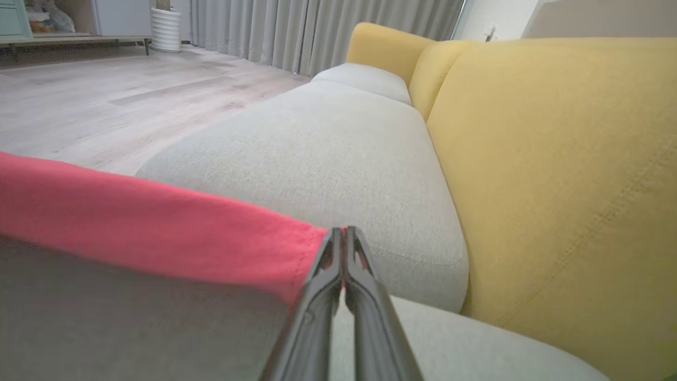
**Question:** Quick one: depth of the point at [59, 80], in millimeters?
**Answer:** 1508 millimeters

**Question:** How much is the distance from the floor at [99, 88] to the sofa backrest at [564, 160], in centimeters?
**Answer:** 209.5 centimeters

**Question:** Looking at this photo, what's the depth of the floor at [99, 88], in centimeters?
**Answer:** 152.9 centimeters

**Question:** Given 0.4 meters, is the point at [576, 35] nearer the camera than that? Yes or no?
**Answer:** No

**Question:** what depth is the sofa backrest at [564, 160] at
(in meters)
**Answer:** 0.323 meters

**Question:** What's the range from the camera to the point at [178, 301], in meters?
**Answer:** 0.189 meters

